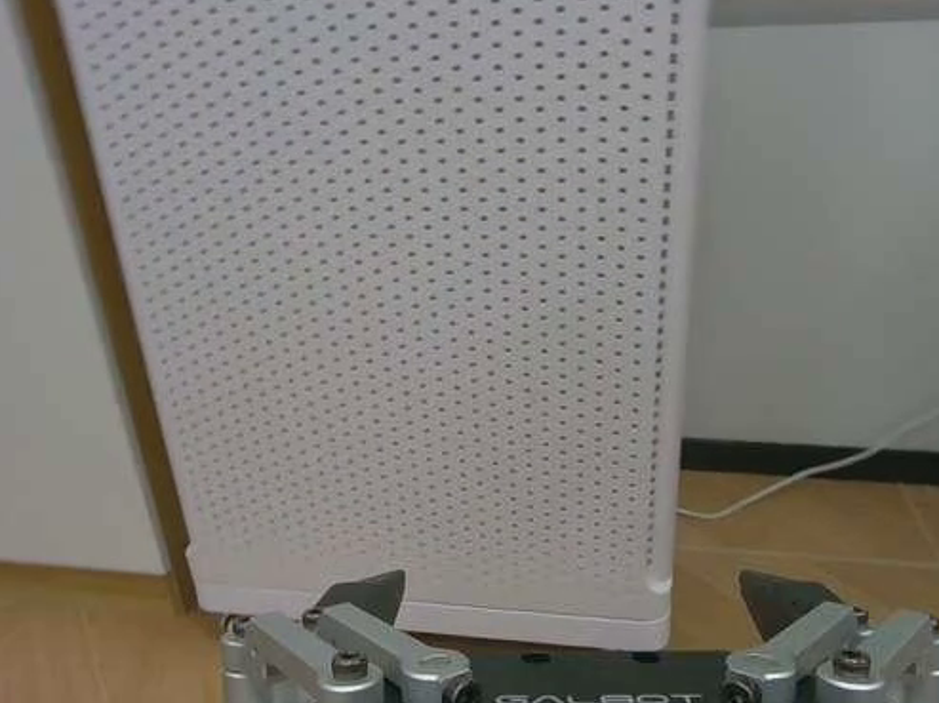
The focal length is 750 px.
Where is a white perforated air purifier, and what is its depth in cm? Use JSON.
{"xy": [395, 170], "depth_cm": 63.2}
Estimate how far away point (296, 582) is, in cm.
83.8
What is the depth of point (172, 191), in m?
0.672
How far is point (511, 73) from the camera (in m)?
0.587
